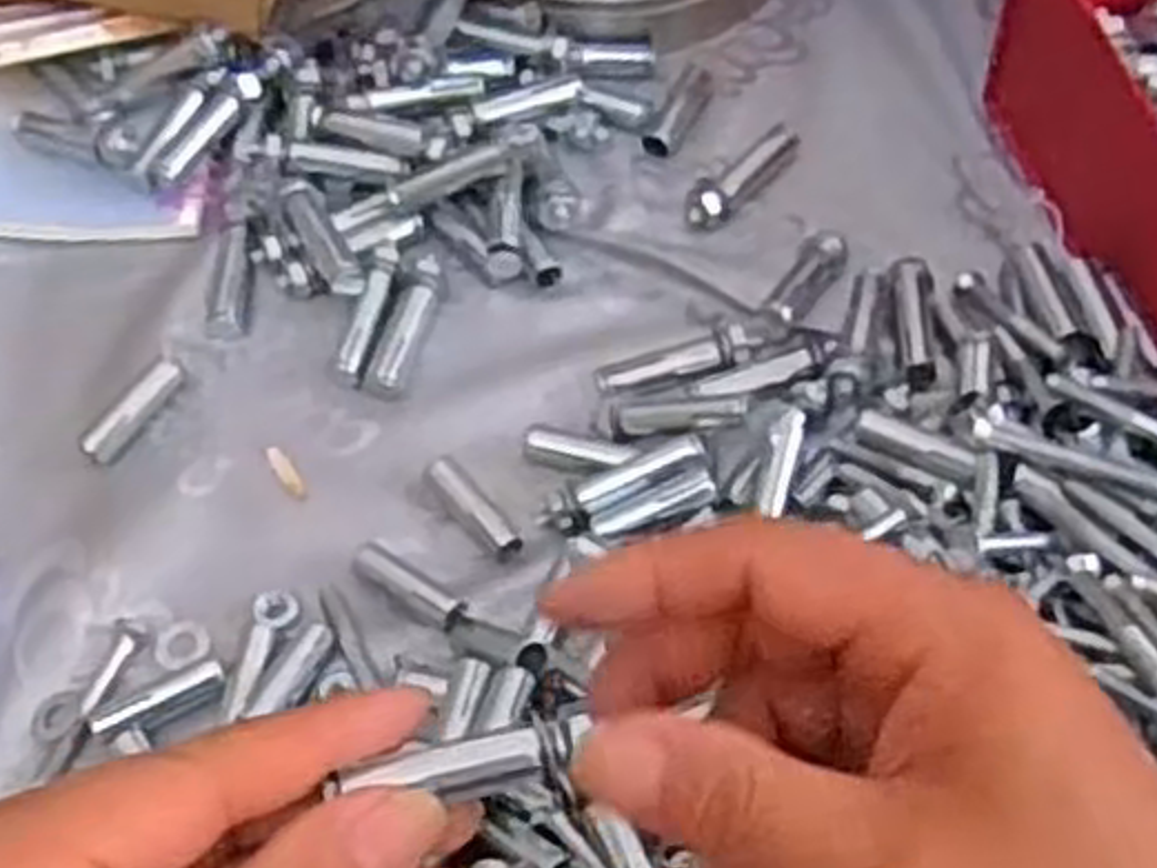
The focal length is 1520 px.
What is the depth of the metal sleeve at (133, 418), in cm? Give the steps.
Edges: (180, 363), (88, 462)
True span ≈ 4.4 cm
Apparent span = sqrt((180 - 88)^2 + (462 - 363)^2) = 135 px
Distance from the camera = focal length * true span / apparent span = 1520 * 4.4 / 135 = 49.5 cm
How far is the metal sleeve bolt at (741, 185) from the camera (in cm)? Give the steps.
Edges: (684, 220), (799, 142)
True span ≈ 4.8 cm
Apparent span = sqrt((799 - 684)^2 + (220 - 142)^2) = 139 px
Distance from the camera = focal length * true span / apparent span = 1520 * 4.8 / 139 = 52.5 cm
